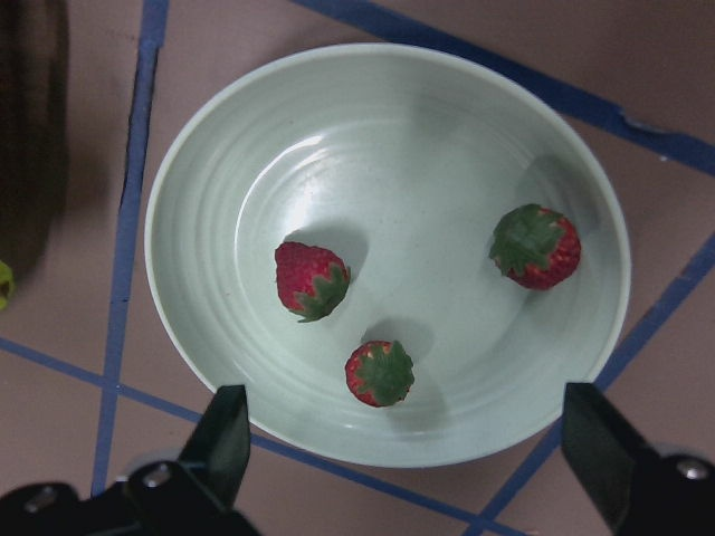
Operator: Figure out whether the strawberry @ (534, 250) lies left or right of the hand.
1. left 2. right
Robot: 2
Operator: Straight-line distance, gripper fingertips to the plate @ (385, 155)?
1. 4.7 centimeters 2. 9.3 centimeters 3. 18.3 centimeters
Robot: 2
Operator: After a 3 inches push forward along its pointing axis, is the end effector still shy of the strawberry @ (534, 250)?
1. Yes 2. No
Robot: 2
